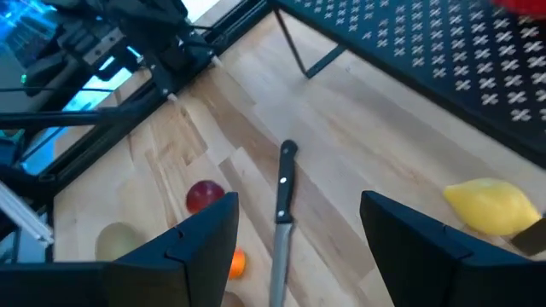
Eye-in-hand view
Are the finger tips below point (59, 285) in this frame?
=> No.
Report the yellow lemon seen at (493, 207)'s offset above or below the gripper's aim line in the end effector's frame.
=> 57 mm down.
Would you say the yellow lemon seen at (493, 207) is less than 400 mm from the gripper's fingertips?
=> Yes.
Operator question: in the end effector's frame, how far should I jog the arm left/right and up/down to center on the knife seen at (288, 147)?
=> 1 mm right, 58 mm down.
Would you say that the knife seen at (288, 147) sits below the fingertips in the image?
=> No.
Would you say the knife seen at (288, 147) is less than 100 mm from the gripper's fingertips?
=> No.
